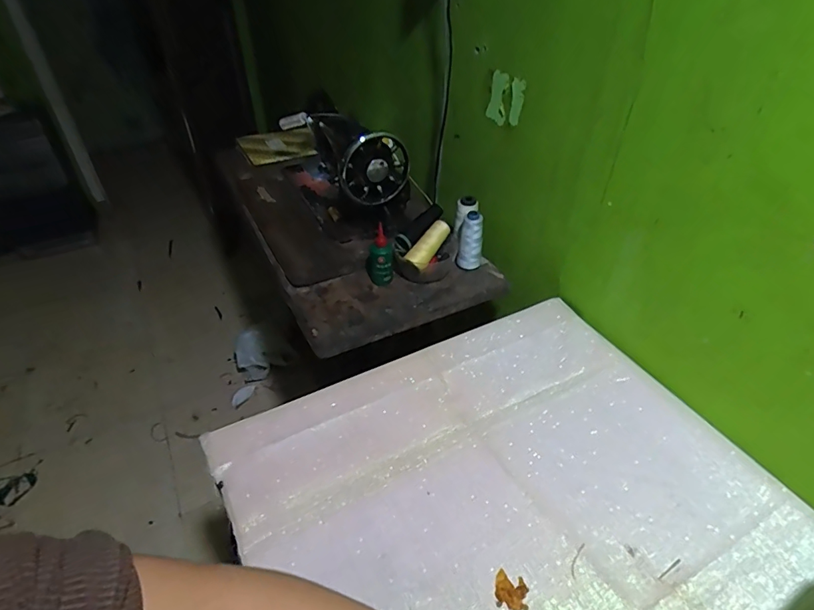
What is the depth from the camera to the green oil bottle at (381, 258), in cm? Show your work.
Opposite edges: (380, 221), (379, 286)
Actual size across the line of sight ≈ 11.8 cm
Apparent size = √((380 − 379)² + (286 − 221)²) = 65 px
Focal length ≈ 480 px
Depth = focal length × actual size ÷ apparent size = 480 × 11.8 ÷ 65 = 87.1 cm
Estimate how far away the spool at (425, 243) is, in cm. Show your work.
Opposite edges: (448, 224), (412, 264)
Actual size across the line of sight ≈ 9.8 cm
Apparent size = √((448 − 412)² + (264 − 224)²) = 54 px
Depth = focal length × actual size ÷ apparent size = 480 × 9.8 ÷ 54 = 87.1 cm
